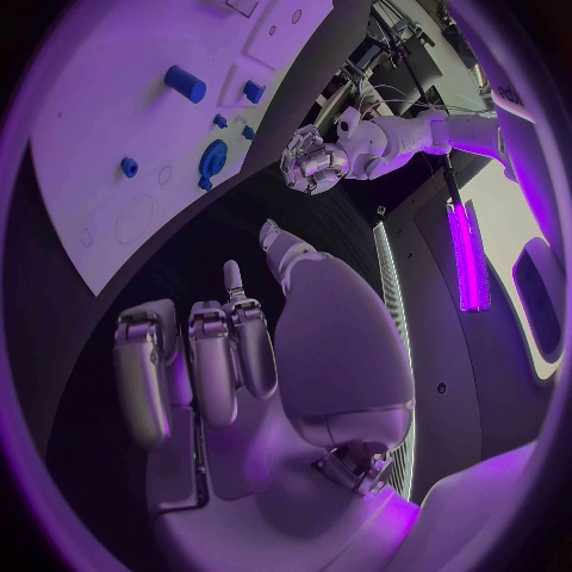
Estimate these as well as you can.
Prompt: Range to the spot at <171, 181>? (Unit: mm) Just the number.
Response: 178

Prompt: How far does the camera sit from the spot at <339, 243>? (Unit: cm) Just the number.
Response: 158

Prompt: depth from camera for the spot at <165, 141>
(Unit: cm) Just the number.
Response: 12

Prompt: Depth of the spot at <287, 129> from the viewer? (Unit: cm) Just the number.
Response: 47

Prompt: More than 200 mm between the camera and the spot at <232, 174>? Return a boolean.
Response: true

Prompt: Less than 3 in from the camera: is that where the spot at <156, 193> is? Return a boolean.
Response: false

